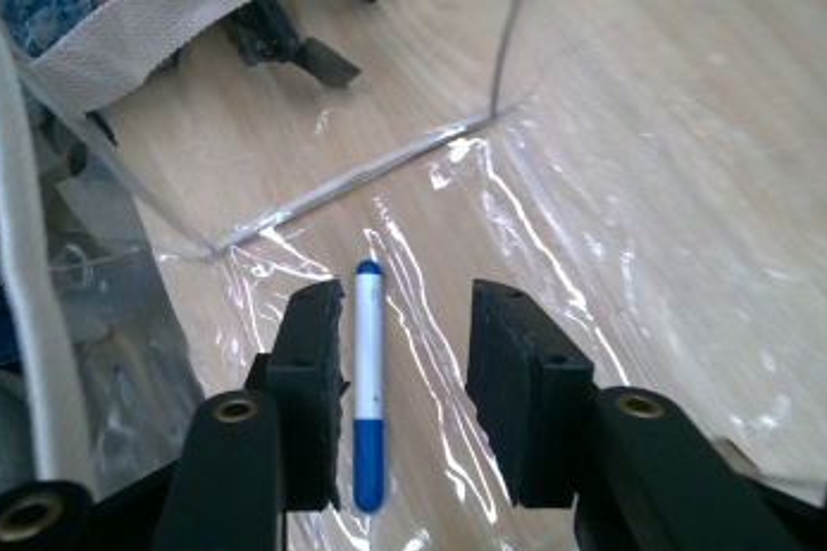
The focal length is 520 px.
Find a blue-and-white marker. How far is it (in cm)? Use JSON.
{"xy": [368, 387], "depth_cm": 27.8}
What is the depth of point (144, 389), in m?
0.329
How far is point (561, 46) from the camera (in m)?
0.337
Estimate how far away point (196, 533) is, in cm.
5.0
